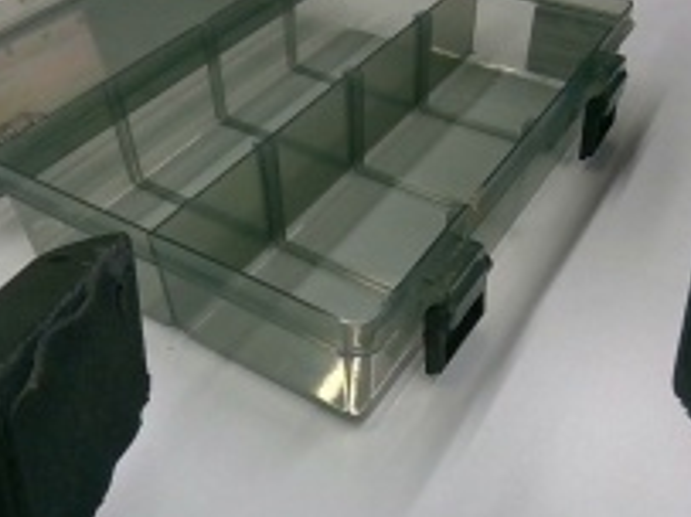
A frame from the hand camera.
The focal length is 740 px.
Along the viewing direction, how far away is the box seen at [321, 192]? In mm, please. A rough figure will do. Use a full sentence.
Looking through the camera, the box seen at [321, 192] is about 262 mm away.

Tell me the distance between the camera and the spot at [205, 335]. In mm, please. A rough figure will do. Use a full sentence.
The camera sees the spot at [205, 335] at a depth of 209 mm.

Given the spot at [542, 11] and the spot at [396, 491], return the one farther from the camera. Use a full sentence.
Between the spot at [542, 11] and the spot at [396, 491], the greater distance from the camera belongs to the spot at [542, 11].

